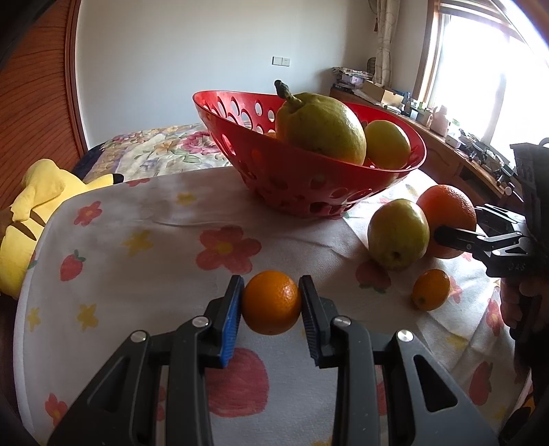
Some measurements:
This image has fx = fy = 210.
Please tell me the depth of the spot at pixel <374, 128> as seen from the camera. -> about 168 millimeters
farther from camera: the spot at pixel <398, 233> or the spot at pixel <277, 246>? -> the spot at pixel <277, 246>
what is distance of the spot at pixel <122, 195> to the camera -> about 204 millimeters
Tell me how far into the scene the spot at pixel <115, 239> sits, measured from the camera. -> about 159 millimeters
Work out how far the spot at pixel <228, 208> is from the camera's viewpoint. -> about 207 millimeters
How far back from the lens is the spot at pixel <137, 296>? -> about 128 millimeters
